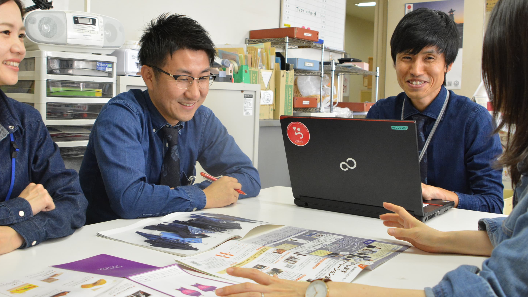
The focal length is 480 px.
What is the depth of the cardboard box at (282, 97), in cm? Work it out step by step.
Opposite edges: (279, 69), (278, 119)
True span ~ 33.7 cm
Span in the image = sqrt((279 - 278)**2 + (119 - 69)**2) = 50 px
Distance = focal length * true span / span in the image = 480 * 33.7 / 50 = 323.5 cm
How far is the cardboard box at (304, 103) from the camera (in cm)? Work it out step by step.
Opposite edges: (293, 102), (317, 102)
True span ~ 18.2 cm
Span in the image = 317 - 293 = 24 px
Distance = focal length * true span / span in the image = 480 * 18.2 / 24 = 364.0 cm
